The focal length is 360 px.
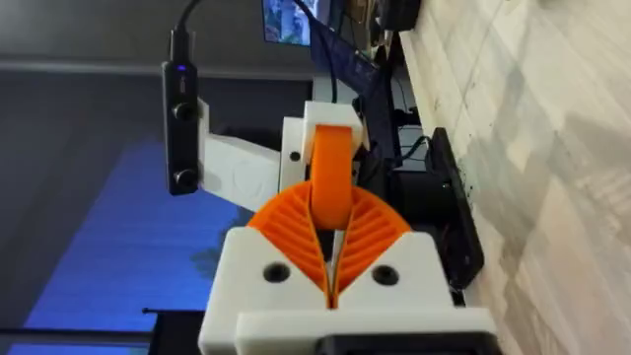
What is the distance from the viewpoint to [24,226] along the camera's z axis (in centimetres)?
248.5

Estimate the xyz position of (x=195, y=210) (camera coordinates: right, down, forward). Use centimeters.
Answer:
(-89.0, 27.4, 258.8)

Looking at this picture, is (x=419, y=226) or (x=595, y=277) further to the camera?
(x=419, y=226)

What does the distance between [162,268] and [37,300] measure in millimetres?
775

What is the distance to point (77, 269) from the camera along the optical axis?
2378mm

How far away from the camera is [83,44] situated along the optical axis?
3.241 metres

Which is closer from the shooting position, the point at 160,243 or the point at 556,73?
the point at 556,73

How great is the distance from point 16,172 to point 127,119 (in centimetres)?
84.8

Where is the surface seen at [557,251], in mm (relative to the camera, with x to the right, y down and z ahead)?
(163, 55, 247)

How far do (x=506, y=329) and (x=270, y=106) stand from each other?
3.549 m

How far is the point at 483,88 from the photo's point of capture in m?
0.366

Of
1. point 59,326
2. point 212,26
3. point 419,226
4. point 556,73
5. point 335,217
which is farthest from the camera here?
point 212,26

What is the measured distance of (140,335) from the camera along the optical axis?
7.424 ft

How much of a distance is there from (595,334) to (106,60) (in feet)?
12.878

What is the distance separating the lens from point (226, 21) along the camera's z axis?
3.343m

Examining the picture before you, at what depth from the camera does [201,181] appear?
0.344 meters

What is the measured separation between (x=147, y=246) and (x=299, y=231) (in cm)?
265.0

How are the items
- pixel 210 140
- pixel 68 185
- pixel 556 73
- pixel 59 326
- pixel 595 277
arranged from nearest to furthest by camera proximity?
pixel 595 277 → pixel 556 73 → pixel 210 140 → pixel 59 326 → pixel 68 185

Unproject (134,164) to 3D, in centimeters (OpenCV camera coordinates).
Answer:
(-140.5, -6.2, 273.5)

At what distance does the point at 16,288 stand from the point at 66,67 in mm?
1917

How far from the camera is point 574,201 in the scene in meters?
0.232

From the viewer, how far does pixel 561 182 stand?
244mm

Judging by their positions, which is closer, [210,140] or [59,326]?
[210,140]
